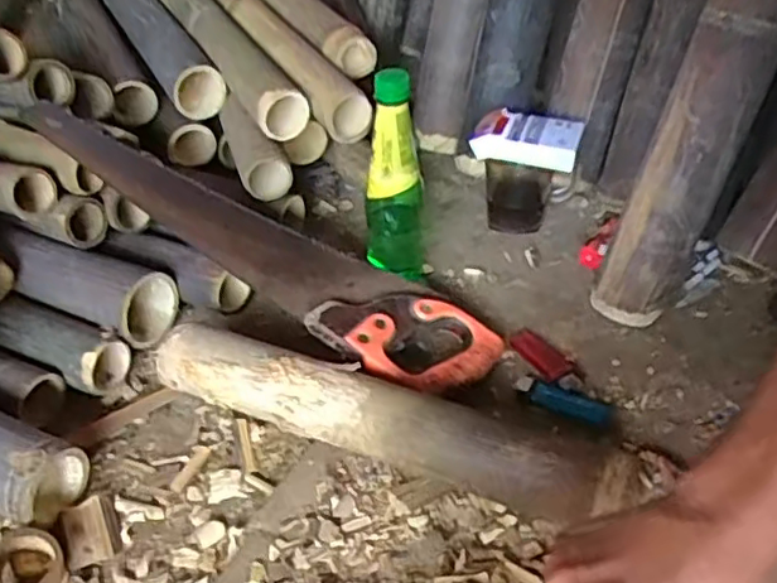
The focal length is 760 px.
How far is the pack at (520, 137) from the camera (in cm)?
77.1
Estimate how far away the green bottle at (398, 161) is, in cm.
72.1
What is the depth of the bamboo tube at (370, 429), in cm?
61.8
